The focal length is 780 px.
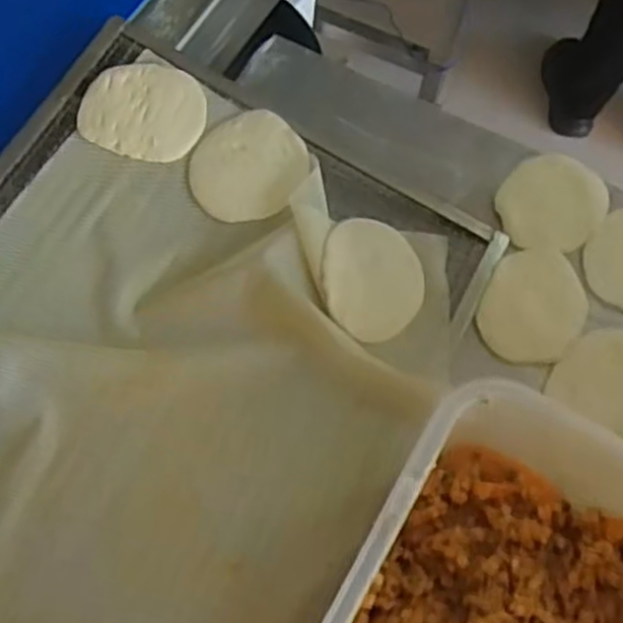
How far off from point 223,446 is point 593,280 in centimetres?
33.8

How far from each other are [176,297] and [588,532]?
0.34m

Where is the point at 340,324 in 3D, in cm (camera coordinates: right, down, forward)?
(2.2, 1.0, 61.7)

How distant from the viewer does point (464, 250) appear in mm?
673

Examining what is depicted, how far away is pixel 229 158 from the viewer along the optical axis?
645mm

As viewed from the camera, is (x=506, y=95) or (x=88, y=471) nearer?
(x=88, y=471)

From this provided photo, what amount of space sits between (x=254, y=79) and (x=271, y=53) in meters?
0.04

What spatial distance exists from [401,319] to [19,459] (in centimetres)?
30.8

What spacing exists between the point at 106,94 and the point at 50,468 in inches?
11.93

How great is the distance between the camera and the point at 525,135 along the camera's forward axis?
1.70 meters

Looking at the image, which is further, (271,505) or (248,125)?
(248,125)

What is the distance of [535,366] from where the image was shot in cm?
64.9

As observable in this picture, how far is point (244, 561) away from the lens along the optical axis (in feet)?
1.83

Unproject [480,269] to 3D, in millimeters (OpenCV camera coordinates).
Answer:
(141, -36, 668)

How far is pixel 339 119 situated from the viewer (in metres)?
0.69

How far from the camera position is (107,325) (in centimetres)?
59.3

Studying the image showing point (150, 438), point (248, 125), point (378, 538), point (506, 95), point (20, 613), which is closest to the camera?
point (378, 538)

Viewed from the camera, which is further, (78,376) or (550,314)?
(550,314)

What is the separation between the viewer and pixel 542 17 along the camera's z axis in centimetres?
178.3

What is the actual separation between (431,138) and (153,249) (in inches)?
10.69

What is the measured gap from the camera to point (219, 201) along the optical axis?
25.05 inches

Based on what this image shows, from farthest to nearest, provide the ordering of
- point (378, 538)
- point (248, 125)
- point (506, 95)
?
point (506, 95), point (248, 125), point (378, 538)

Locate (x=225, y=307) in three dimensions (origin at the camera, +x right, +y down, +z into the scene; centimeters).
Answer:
(-6.9, -0.4, 62.1)
